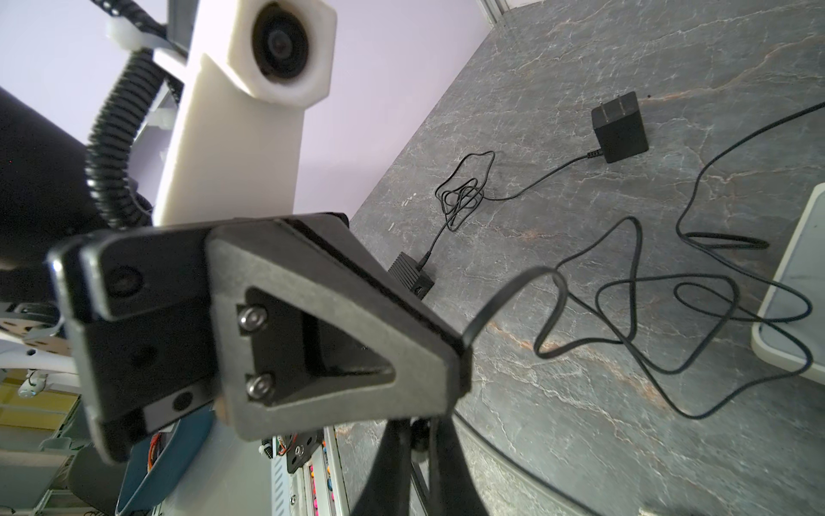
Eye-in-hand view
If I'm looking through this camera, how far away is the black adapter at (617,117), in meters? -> About 0.254m.
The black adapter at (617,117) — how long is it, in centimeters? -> Roughly 5.4cm at its longest.
